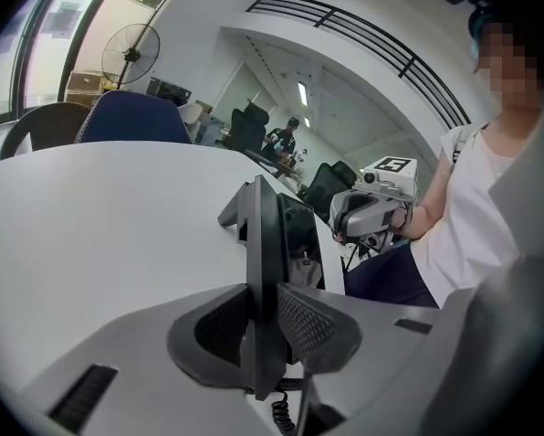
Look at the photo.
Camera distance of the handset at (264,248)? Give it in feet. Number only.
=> 0.3
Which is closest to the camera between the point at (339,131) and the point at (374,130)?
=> point at (374,130)
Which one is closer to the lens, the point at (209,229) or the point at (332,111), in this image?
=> point at (209,229)
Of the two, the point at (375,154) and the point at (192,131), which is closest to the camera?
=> point at (192,131)
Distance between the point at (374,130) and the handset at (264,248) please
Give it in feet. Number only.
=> 12.8
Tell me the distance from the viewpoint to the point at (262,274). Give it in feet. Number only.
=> 0.3
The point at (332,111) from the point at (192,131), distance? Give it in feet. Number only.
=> 12.1
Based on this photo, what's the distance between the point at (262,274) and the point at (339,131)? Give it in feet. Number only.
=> 17.3
